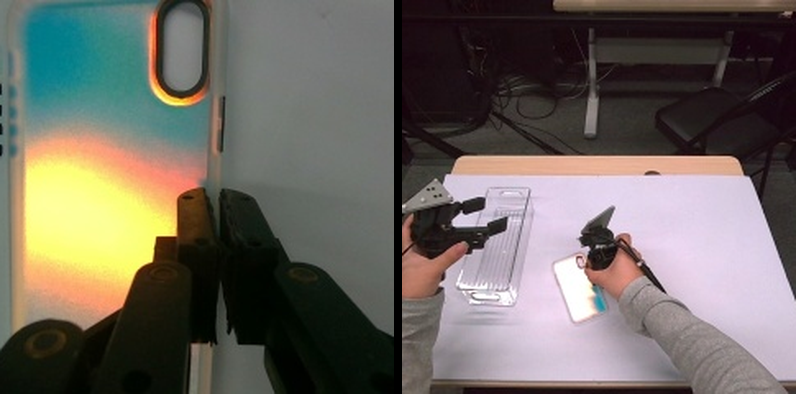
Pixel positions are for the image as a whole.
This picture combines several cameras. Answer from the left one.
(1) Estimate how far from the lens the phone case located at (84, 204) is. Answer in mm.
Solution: 119 millimeters.
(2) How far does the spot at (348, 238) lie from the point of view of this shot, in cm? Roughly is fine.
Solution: 11 centimeters.
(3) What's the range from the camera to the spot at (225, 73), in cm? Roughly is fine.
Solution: 11 centimeters.
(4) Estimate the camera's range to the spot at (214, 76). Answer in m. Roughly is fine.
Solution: 0.11 meters.
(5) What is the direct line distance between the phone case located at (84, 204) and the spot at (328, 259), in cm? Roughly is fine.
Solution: 8 centimeters.
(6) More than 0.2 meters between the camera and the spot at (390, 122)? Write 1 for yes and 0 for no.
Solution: 0
